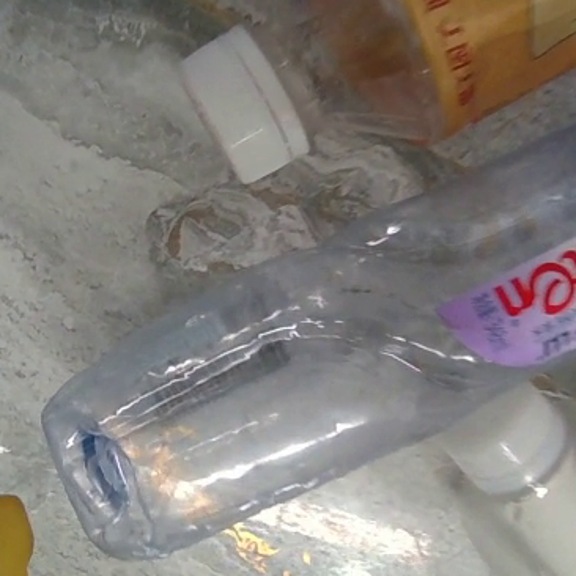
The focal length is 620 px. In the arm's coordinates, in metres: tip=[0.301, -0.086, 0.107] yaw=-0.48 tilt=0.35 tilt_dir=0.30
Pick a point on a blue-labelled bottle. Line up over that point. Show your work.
Blue-labelled bottle: pixel (342, 351)
Spot straight below the gripper: (285, 420)
Offset right in the image ≈ 0.012 m
Offset up in the image ≈ 0.015 m
Image right, in the arm's axes = (cos(yaw), sin(yaw)) = (cos(-0.48), sin(-0.48)) = (0.887, -0.462)
Image up, in the arm's axes = (-sin(yaw), cos(yaw)) = (0.462, 0.887)
Move = offset right × image right + offset up × image up = 0.012 × (0.887, -0.462) + 0.015 × (0.462, 0.887) = (0.018, 0.008) m
Goal = tip + move = (0.301, -0.086) + (0.018, 0.008) = (0.319, -0.078) m
Length of the move = √(0.018² + 0.008²) = 0.01970 m
Lined up before the move (within 0.02 m)? 0.01970 < 0.02, so yes
